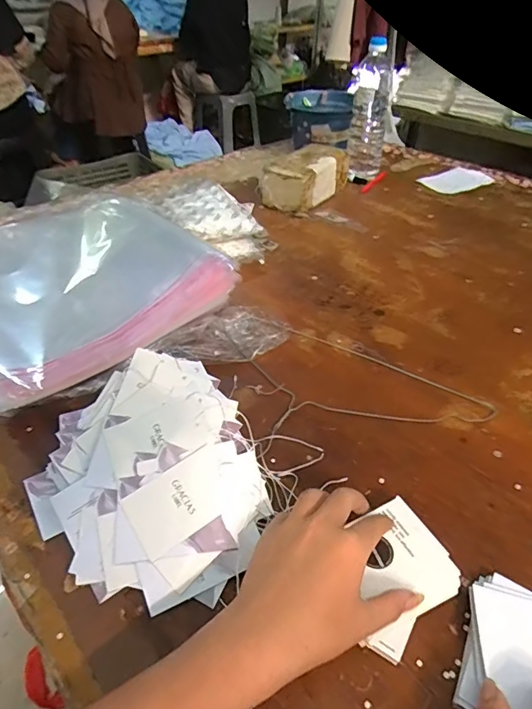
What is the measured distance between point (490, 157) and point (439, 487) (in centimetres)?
240.0

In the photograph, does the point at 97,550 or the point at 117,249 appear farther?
the point at 117,249

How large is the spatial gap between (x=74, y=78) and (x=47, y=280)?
1.989 m

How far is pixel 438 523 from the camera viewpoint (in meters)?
0.410

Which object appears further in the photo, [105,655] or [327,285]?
[327,285]

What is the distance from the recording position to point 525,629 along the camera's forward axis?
0.330 meters

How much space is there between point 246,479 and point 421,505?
0.545 feet

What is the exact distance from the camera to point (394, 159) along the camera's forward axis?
3.801 ft

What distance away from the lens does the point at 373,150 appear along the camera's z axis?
39.82 inches

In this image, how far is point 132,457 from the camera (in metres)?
0.418

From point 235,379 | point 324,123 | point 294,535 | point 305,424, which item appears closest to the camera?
point 294,535

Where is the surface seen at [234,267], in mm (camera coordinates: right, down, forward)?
(-42, -117, 613)

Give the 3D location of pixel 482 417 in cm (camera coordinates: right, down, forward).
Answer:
(24.2, 7.0, 51.1)

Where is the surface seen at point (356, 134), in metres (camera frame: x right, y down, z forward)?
(0.199, -0.483, 1.008)

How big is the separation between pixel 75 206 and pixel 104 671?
719 millimetres

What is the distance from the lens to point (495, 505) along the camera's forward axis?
16.82 inches

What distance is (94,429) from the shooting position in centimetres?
44.1

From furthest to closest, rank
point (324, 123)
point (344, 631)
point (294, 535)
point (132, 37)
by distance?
point (132, 37)
point (324, 123)
point (294, 535)
point (344, 631)

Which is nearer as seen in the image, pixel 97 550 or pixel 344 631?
pixel 344 631

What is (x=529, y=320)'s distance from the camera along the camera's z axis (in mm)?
648

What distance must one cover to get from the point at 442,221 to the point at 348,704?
0.814m

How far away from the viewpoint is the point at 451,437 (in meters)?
0.492

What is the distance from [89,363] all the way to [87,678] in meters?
0.309
